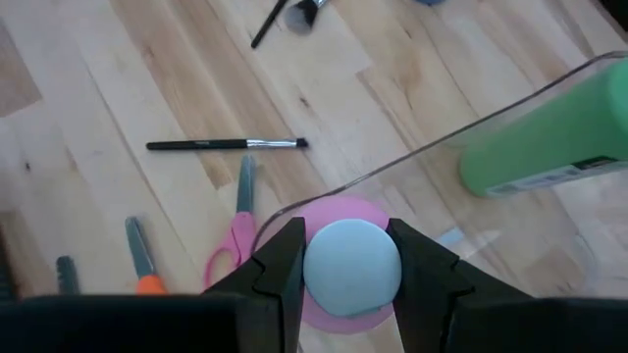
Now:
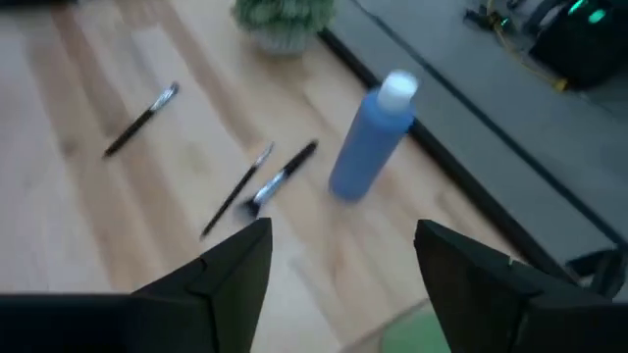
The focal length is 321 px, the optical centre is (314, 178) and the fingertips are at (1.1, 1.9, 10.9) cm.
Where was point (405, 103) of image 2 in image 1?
out of view
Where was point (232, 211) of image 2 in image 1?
[284, 15]
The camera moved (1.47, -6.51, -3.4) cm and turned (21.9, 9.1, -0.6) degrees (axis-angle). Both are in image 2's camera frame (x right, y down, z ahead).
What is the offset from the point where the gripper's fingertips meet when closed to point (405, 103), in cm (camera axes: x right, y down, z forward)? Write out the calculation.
In image 1: out of view, so can't triangulate
Depth by eye ≈ 26.8 cm
Right of the camera = (x - centre x) · depth / focal length = (405 - 314) · 26.8 / 321 = 7.6 cm
Down from the camera = (y - centre y) · depth / focal length = (103 - 178) · 26.8 / 321 = -6.3 cm
From the fingertips = (right, down, depth) - fingertips = (7.6, -6.3, 26.8) - (1.1, 1.9, 10.9) = (6.5, -8.2, 15.9) cm
Between the fingers? no
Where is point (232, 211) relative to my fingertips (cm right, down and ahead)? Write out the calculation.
In image 1: (284, 15)
Lens distortion: small
Without the rotation = (284, 15) rotated by (-21.9, -9.1, 0.6) degrees = (238, 147)
Parallax in y = 147 - 211 = -64 px
Pixels from centre = 147 - 178 = -31 px
Depth = (focal length · move down - pixels from centre · move ahead) / parallax = (321 · (-6.51) - (-31) · (-3.4)) / (-64) = (-2089.71 - 105.4) / (-64) = -2195.11 / (-64) = 34.3 cm
Right of the camera = (x - centre x) · depth / focal length = (232 - 314) · 34.3 / 321 = -8.8 cm
Down from the camera = (y - centre y) · depth / focal length = (211 - 178) · 34.3 / 321 = 3.5 cm
From the fingertips = (right, down, depth) - fingertips = (-8.8, 3.5, 34.3) - (1.1, 1.9, 10.9) = (-9.9, 1.6, 23.4) cm
Between the fingers? no
